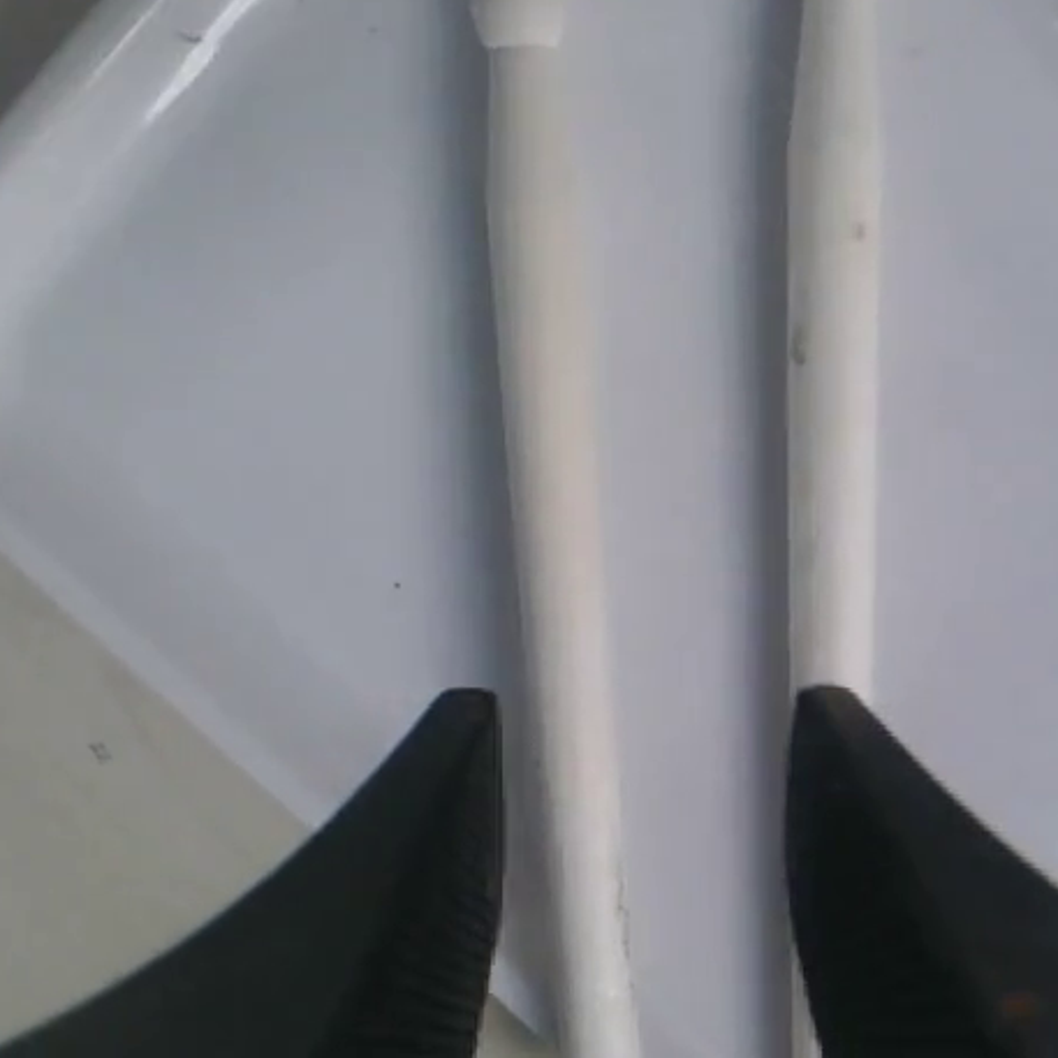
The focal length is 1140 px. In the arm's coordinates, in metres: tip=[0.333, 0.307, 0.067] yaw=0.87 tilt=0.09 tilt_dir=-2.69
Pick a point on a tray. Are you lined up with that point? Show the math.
Tray: pixel (204, 341)
Going straight down, the gripper lands at: (681, 508)
Error right in the image ≈ -0.082 m
Error up in the image ≈ 0.025 m
Image right, in the arm's axes = (cos(yaw), sin(yaw)) = (cos(0.87), sin(0.87)) = (0.645, 0.764)
Image up, in the arm's axes = (-sin(yaw), cos(yaw)) = (-0.764, 0.645)
Move = error right * image right + error up * image up = -0.082 * (0.645, 0.764) + 0.025 * (-0.764, 0.645) = (-0.072, -0.047) m
New position = tip + move = (0.333, 0.307) + (-0.072, -0.047) = (0.261, 0.260) m
Length of the move = sqrt((-0.072)^2 + (-0.047)^2) = 0.086 m
Lined up (within 0.02 m)? 0.086 >= 0.02, so no
